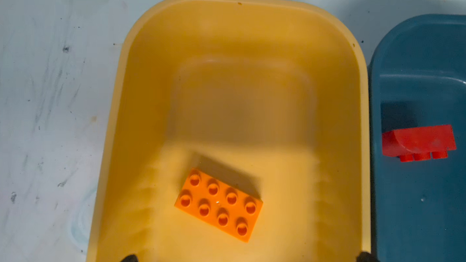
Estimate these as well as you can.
**Question:** Farther one, the long orange plastic brick or the yellow tub?
**Answer:** The yellow tub.

**Question:** How long does the long orange plastic brick measure from end to end? A rough figure will do. Spell it out.
**Answer:** Sixty-three millimetres.

